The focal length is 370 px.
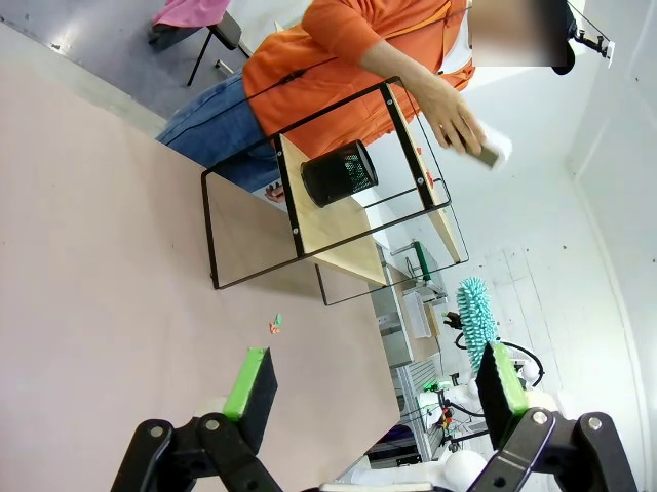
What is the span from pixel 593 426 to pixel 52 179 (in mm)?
506

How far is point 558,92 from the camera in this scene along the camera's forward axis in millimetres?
2949

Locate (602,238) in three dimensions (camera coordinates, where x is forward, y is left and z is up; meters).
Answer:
(3.444, -3.011, 0.303)

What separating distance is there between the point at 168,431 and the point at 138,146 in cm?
54.4

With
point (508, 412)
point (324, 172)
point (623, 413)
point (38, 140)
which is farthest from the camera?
point (623, 413)

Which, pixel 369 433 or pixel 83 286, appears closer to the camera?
pixel 83 286

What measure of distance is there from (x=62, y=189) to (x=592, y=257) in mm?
4448

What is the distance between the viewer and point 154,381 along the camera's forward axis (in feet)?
1.306

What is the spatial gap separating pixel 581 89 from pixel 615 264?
6.265ft

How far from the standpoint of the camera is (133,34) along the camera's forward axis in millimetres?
1793

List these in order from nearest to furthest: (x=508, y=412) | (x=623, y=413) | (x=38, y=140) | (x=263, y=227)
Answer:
(x=508, y=412), (x=38, y=140), (x=263, y=227), (x=623, y=413)

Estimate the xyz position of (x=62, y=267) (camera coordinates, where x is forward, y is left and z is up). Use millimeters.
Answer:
(327, 298, -2)

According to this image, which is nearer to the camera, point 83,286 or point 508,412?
point 508,412

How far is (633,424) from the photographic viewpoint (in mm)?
2763

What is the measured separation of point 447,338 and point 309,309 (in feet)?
10.251

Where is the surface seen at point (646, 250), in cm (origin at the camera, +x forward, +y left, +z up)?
(271.8, -302.6, 14.1)

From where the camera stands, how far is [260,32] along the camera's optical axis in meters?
2.943

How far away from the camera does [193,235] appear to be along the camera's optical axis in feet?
1.890

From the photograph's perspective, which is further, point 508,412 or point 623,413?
point 623,413

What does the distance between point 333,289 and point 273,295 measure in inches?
13.33

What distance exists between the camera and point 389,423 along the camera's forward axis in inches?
43.71

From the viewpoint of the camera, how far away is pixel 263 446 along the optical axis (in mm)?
529

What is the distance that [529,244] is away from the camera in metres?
3.822
